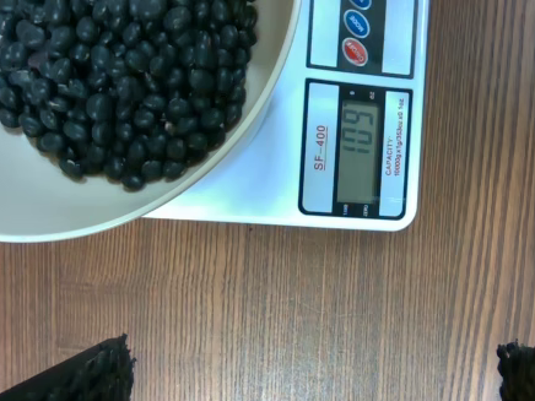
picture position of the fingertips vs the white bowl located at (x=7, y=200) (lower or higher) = lower
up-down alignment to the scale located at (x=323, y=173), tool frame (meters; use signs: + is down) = -0.006
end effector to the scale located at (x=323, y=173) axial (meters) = 0.120
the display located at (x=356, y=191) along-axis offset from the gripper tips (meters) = 0.118
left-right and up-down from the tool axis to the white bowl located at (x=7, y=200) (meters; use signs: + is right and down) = -0.117, -0.015
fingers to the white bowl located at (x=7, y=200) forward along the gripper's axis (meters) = 0.063
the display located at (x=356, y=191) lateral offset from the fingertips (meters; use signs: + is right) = 0.016
